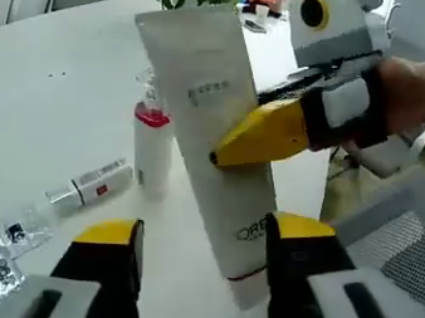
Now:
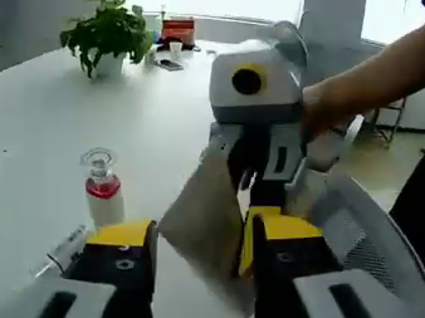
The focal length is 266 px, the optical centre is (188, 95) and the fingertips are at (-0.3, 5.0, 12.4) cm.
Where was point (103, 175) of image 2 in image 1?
[157, 101]
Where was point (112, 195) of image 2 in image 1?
[162, 124]
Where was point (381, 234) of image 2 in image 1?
out of view
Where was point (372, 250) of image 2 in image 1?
out of view
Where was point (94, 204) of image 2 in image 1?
[141, 132]
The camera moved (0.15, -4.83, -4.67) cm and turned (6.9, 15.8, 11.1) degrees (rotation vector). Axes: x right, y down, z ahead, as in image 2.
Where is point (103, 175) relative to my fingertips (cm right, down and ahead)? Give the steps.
In image 1: (157, 101)
Lens distortion: too large to triangulate
Depth by eye ~ 29.7 cm
Right of the camera ~ -10.2 cm
Down from the camera ~ 9.5 cm
Offset = (right, down, depth) - fingertips = (-10.2, 9.5, 29.7) - (-0.3, 5.0, 12.4) = (-9.9, 4.5, 17.3) cm
Between the fingers? no
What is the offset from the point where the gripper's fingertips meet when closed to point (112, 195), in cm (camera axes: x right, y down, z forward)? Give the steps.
In image 1: (162, 124)
Lens distortion: too large to triangulate
Depth by eye ~ 30.1 cm
Right of the camera ~ -9.4 cm
Down from the camera ~ 12.3 cm
Offset = (right, down, depth) - fingertips = (-9.4, 12.3, 30.1) - (-0.3, 5.0, 12.4) = (-9.1, 7.3, 17.7) cm
Between the fingers? no
